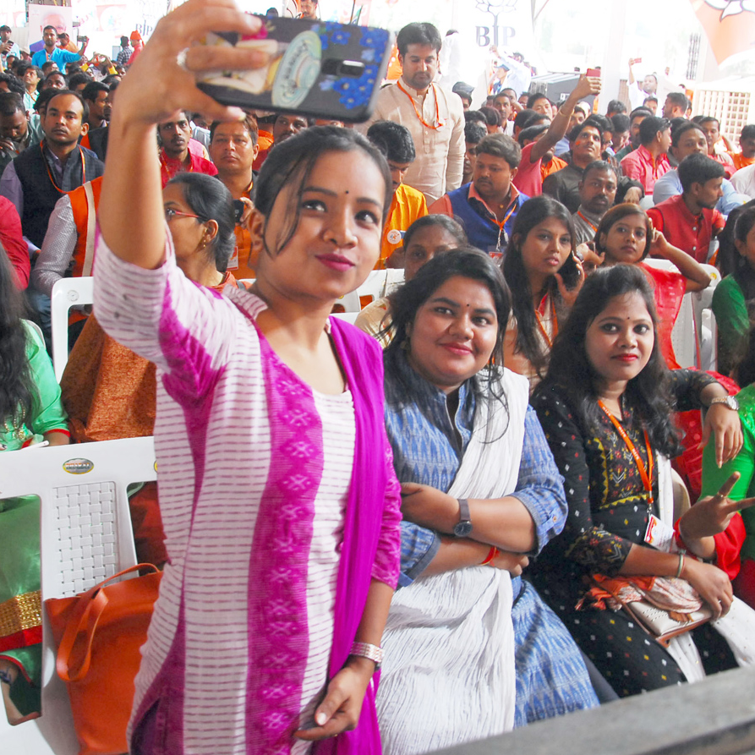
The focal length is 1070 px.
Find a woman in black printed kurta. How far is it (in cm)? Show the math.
Position in the image: (620, 473)
Endpoints: (612, 269), (633, 692)
Span in pixels = √((633 − 612)² + (692 − 269)²) = 424 px
Physical span ≈ 66.2 cm
Depth = focal length × physical span / span in pixels = 1070 × 66.2 / 424 = 167.1 cm
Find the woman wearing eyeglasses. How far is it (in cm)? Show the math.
Position in the image: (131, 376)
Endpoints: (140, 559), (204, 176)
Span in pixels = √((204 − 140)² + (559 − 176)²) = 388 px
Physical span ≈ 67.9 cm
Depth = focal length × physical span / span in pixels = 1070 × 67.9 / 388 = 187.2 cm
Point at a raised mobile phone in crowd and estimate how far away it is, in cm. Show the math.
Position in the image: (305, 68)
Endpoints: (198, 76), (386, 66)
Span in pixels = √((386 − 198)² + (76 − 66)²) = 188 px
Physical span ≈ 16.2 cm
Depth = focal length × physical span / span in pixels = 1070 × 16.2 / 188 = 92.2 cm
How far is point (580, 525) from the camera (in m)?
1.618
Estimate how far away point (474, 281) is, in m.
1.530
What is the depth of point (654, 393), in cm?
177.2
